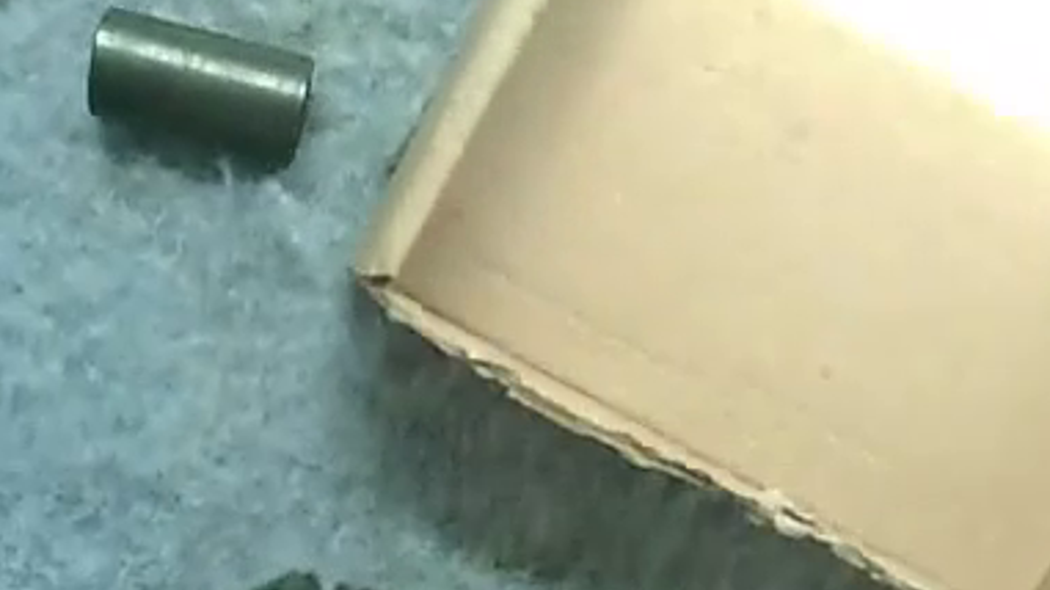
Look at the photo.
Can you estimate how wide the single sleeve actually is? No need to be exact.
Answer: about 2 cm
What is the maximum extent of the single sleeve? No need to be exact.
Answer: about 3 cm
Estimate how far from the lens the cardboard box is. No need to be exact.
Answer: about 22 cm
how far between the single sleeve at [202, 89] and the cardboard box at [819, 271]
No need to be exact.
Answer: about 11 cm
